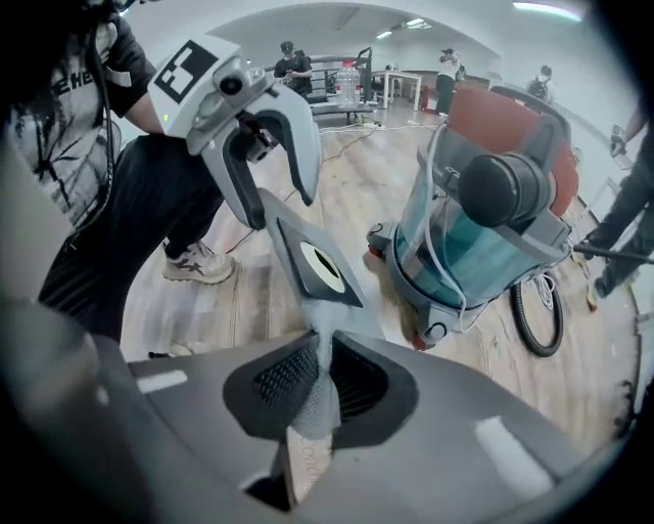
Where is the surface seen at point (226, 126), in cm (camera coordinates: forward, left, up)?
(9.9, 9.2, 11.7)

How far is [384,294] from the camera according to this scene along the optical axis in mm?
417

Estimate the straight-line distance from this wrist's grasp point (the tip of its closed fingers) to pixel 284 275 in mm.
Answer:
394

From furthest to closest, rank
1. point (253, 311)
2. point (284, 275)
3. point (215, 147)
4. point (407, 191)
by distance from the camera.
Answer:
point (407, 191) → point (284, 275) → point (253, 311) → point (215, 147)

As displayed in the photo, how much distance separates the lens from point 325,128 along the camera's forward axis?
4.643ft

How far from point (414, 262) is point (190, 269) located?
66.0cm

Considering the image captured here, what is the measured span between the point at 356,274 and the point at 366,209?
12.08 inches

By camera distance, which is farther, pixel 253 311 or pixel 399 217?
pixel 399 217

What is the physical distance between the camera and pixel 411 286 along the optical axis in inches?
12.75

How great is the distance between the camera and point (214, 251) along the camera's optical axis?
576mm

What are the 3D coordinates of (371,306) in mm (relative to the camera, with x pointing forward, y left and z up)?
(402, -119, -138)

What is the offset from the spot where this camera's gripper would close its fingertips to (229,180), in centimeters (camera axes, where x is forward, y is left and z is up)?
(0.9, 8.1, 12.0)

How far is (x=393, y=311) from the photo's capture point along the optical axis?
1.269 ft

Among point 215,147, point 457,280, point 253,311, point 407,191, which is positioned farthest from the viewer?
point 407,191

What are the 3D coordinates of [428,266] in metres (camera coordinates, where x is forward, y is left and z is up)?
(0.273, -0.199, -0.021)

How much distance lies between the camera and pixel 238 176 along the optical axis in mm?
117

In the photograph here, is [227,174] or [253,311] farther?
[253,311]

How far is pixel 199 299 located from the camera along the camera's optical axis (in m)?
0.451

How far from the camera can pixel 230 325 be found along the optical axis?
0.394m

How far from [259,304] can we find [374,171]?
86.2 centimetres

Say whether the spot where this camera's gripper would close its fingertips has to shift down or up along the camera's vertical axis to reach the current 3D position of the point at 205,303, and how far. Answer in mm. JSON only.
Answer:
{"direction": "down", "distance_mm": 110}

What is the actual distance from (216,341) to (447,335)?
65.8 centimetres

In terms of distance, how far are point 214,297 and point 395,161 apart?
3.895ft

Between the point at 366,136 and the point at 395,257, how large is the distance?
4.396ft

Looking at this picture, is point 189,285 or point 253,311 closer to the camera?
point 253,311

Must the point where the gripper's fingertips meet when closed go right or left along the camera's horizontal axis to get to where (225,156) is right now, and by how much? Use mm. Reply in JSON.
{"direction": "left", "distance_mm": 84}

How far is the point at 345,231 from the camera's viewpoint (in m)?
0.558
